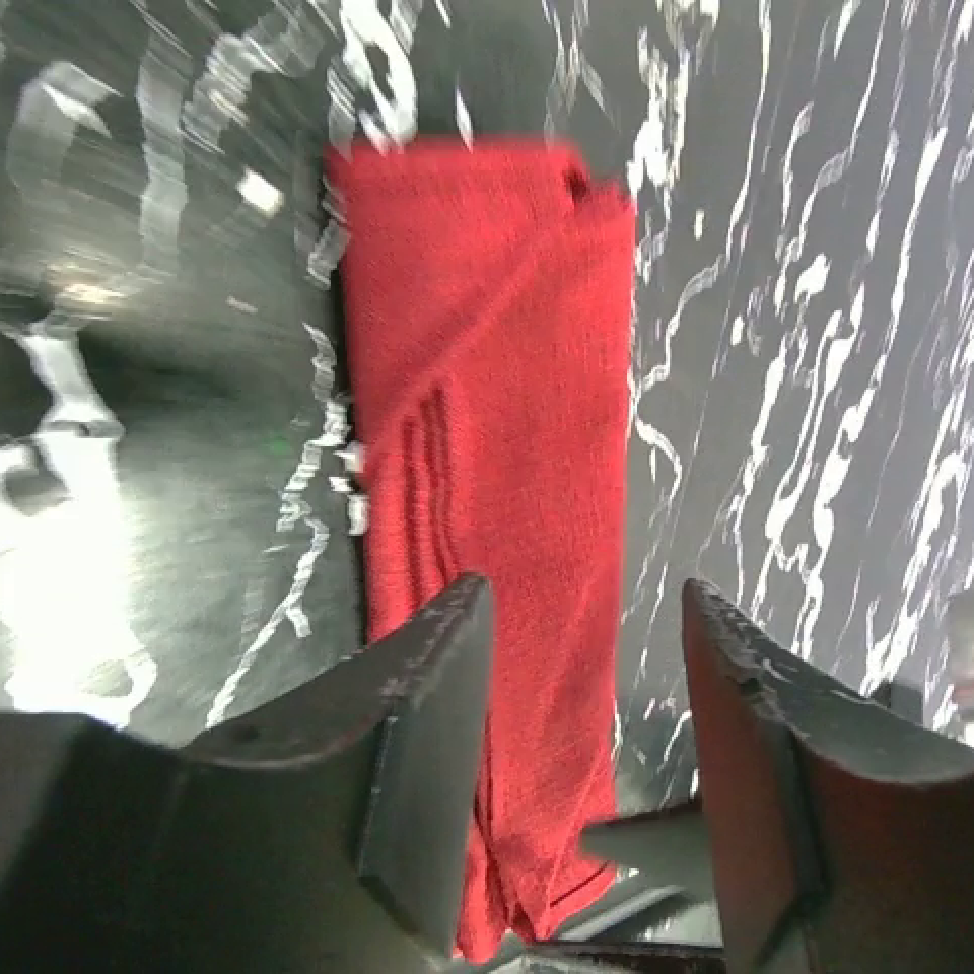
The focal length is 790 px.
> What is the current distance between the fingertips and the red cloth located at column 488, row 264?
~9.3 centimetres
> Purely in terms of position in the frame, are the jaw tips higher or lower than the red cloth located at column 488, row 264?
lower
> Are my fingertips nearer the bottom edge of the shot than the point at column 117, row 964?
no
